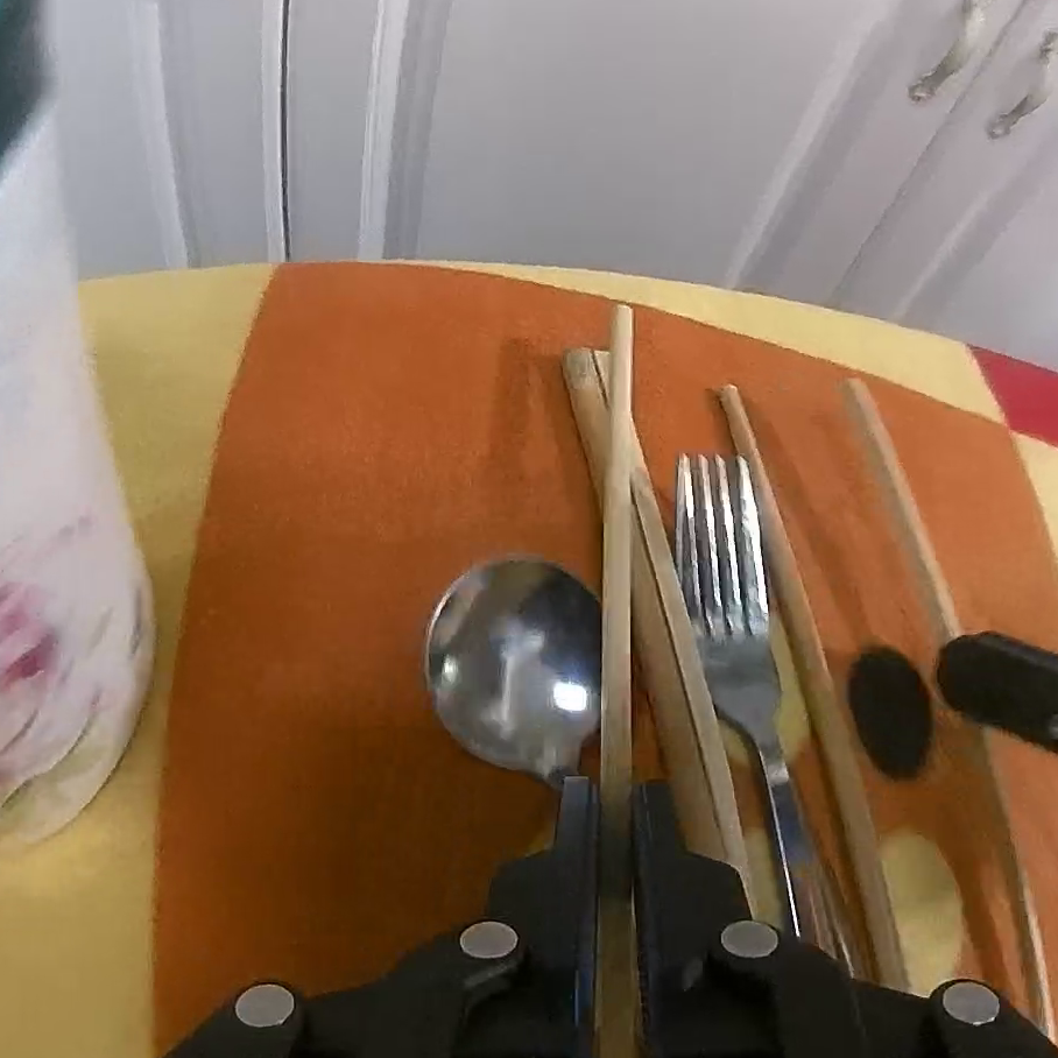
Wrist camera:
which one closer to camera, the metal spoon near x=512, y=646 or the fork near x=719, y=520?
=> metal spoon
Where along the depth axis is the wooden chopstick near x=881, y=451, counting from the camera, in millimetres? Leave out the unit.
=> 203
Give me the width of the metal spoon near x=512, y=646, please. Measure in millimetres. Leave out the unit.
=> 33
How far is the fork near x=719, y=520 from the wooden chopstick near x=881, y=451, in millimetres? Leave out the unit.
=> 70
